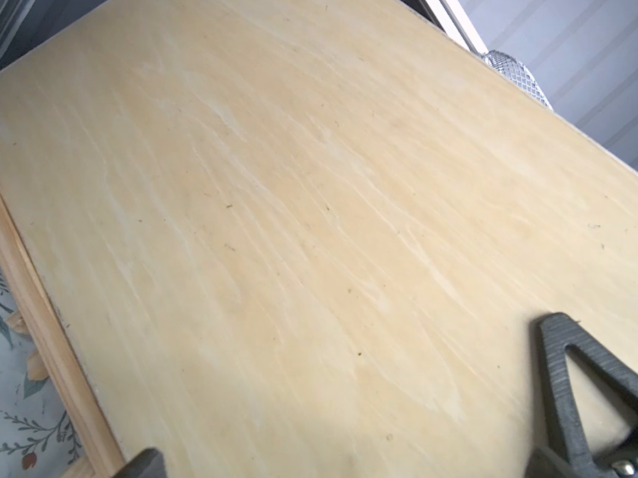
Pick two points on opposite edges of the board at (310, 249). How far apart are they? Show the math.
True span ~ 28.6 cm
Endpoints: (137, 452), (474, 57)
Span in pixels = sqrt((474 - 137)**2 + (452 - 57)**2) = 519 px
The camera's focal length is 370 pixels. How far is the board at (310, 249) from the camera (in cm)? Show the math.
Distance from the camera = focal length * true span / span in pixels = 370 * 28.6 / 519 = 20.4 cm
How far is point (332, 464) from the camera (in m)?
0.167
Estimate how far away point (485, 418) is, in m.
0.164
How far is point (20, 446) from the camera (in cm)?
24.1
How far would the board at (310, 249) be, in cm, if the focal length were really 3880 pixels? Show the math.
Distance from the camera = focal length * true span / span in pixels = 3880 * 28.6 / 519 = 213.8 cm
